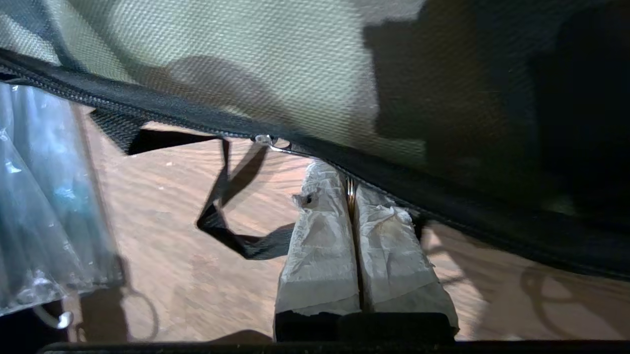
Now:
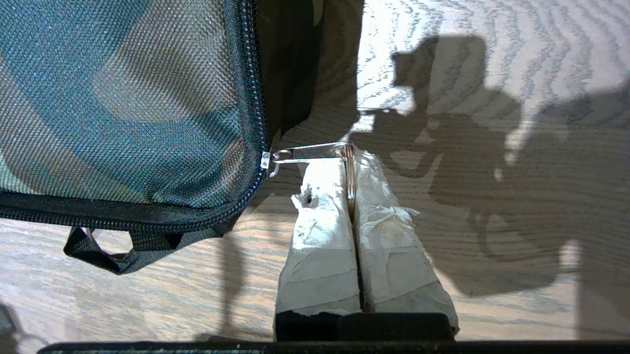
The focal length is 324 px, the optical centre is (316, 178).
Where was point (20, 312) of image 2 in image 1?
[133, 268]
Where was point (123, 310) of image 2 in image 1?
[241, 292]
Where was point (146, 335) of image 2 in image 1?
[257, 324]
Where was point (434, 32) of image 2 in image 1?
out of view
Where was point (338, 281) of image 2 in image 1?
on the gripper
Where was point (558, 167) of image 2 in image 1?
out of view
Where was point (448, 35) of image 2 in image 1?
out of view
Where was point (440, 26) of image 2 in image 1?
out of view
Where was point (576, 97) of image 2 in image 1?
out of view
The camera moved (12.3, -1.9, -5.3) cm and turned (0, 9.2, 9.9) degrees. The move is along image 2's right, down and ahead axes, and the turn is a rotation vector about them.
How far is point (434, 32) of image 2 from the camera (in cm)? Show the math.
Same point in image 1: out of view, so can't triangulate
Estimated depth ≈ 23.1 cm
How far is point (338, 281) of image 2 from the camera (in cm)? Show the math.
Same point in image 1: it moves with the camera, so can't triangulate
Estimated depth ≈ 7.2 cm
